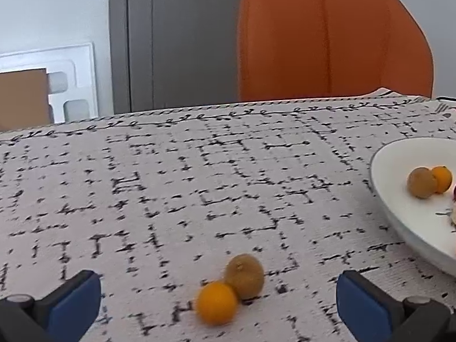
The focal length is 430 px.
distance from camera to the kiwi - 25.5 cm
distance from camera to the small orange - 24.0 cm
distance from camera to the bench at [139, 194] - 35.8 cm
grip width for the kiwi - 2.7 cm
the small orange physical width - 2.6 cm
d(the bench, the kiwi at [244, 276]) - 13.9 cm
